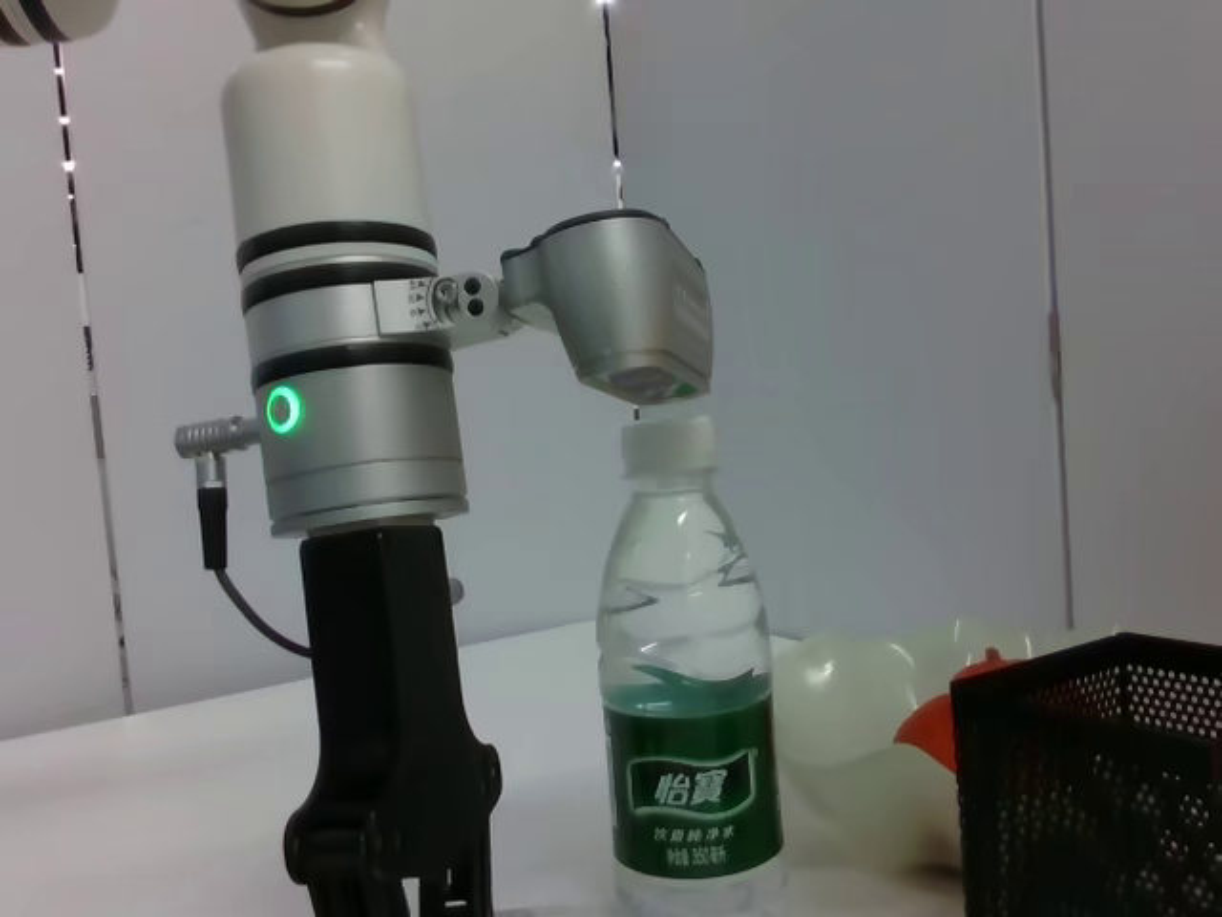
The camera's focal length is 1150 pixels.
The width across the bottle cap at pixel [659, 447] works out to 1.7 centimetres.
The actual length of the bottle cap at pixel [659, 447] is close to 3.1 centimetres.
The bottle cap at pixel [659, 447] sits 38.4 centimetres from the camera.
